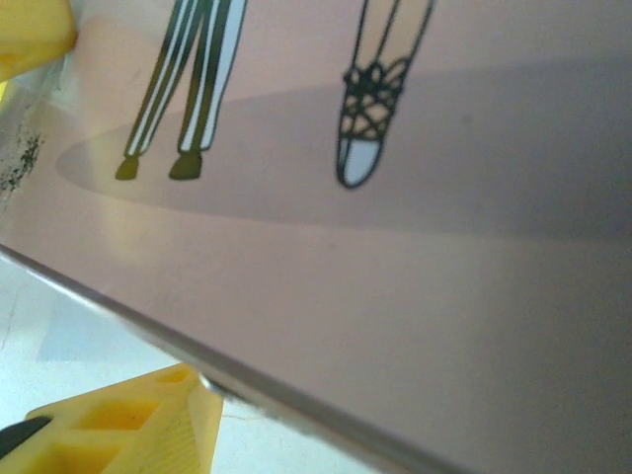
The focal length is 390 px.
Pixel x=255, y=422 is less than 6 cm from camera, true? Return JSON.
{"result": false}
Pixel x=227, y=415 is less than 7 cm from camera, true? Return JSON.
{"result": false}
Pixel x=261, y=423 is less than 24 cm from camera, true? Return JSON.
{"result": true}
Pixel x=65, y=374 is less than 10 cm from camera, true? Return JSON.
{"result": false}
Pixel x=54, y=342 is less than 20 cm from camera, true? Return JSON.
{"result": false}
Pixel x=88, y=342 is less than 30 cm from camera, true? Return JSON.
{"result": true}
